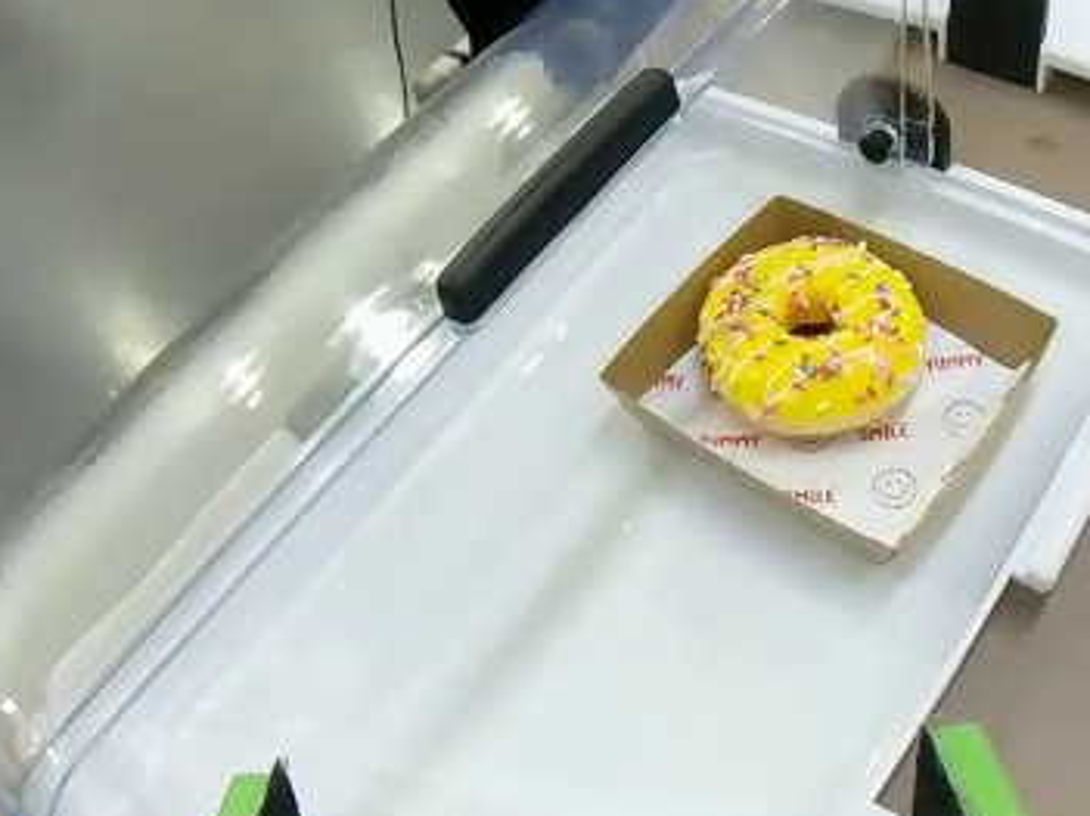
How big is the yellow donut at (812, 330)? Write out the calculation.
Real span ≈ 9.0 cm
Edge pixels: (705, 364), (919, 310)
Span in the image = sqrt((919 - 705)^2 + (364 - 310)^2) = 221 px
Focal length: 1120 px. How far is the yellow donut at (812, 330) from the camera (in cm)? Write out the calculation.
Depth = focal length * real span / span in the image = 1120 * 9.0 / 221 = 45.6 cm
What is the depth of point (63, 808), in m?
0.24
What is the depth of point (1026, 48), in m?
0.54
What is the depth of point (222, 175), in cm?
211.2
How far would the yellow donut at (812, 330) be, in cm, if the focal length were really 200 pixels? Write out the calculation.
Depth = focal length * real span / span in the image = 200 * 9.0 / 221 = 8.1 cm
